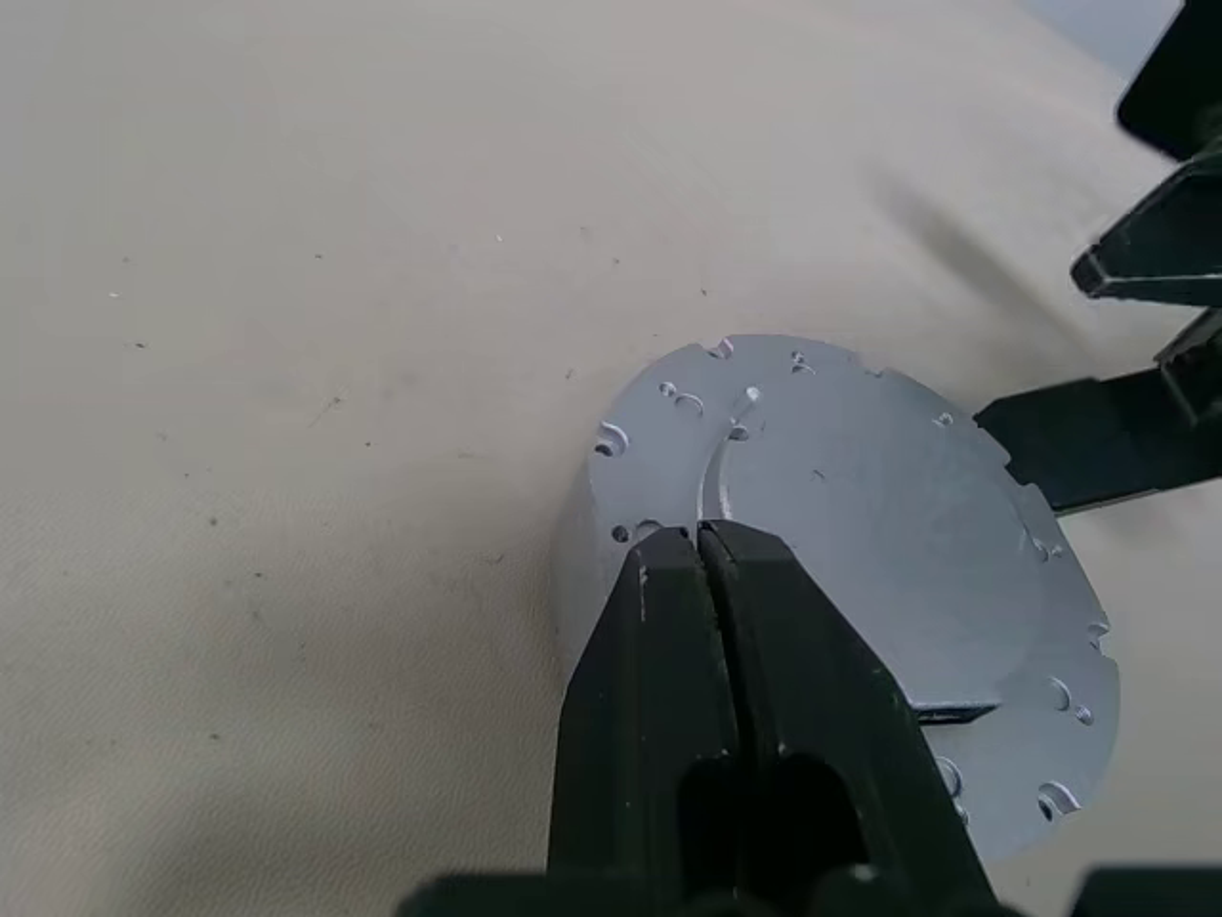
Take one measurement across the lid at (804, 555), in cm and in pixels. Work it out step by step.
Physical span ~ 9.4 cm
Edges: (589, 460), (1118, 693)
Apparent span = sqrt((1118 - 589)**2 + (693 - 460)**2) = 578 px
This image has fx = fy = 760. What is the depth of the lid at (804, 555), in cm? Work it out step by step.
Distance from the camera = focal length * physical span / apparent span = 760 * 9.4 / 578 = 12.4 cm
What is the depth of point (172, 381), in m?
0.134
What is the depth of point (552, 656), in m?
0.133
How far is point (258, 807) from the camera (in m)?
0.105
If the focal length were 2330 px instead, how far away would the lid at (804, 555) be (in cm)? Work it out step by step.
Distance from the camera = focal length * physical span / apparent span = 2330 * 9.4 / 578 = 37.9 cm
